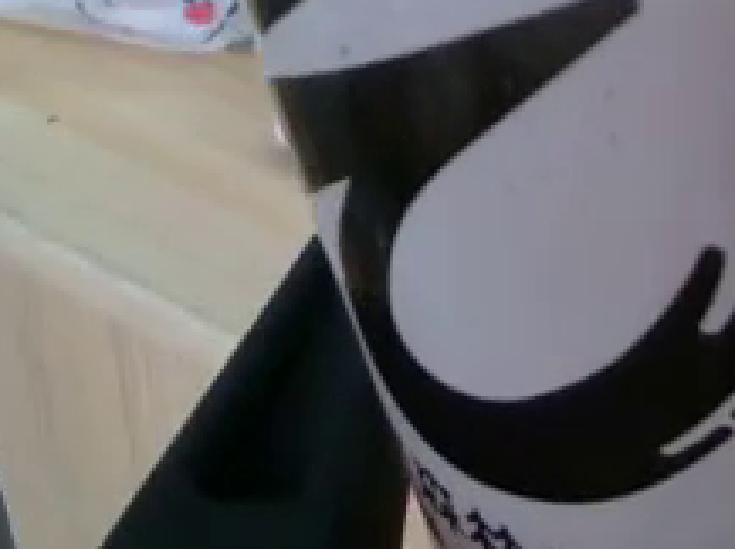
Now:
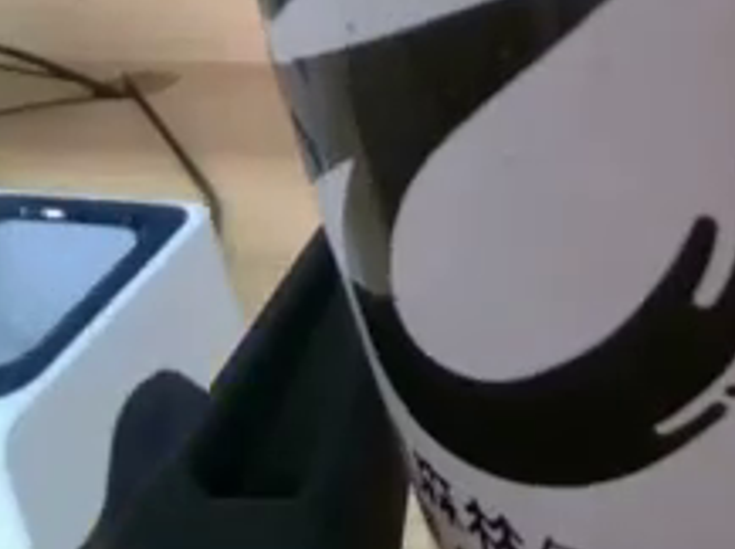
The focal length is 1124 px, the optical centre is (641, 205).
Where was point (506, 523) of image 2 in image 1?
on the gripper
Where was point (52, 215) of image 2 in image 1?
out of view
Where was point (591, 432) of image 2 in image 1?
on the gripper
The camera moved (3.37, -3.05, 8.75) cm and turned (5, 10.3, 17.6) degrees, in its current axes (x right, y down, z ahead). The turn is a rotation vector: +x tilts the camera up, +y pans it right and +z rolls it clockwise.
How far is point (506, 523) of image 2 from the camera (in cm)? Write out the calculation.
In image 1: it moves with the camera, so can't triangulate
Depth by eye ≈ 7.8 cm
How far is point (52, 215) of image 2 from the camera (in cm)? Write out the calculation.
In image 1: out of view, so can't triangulate
Depth by eye ≈ 35.9 cm
